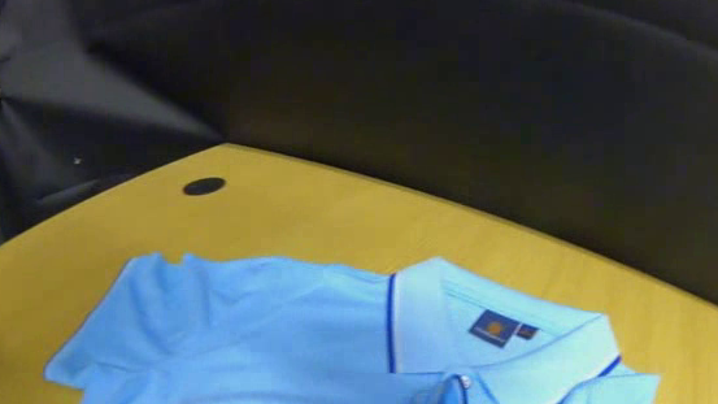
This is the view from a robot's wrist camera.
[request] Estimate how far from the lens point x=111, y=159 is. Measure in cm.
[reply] The depth is 66.5 centimetres.
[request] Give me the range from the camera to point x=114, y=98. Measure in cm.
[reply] That's 62.0 centimetres.
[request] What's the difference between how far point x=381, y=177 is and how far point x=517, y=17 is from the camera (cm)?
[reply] That's about 20.9 centimetres.
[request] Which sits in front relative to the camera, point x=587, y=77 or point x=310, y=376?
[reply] That's point x=310, y=376.
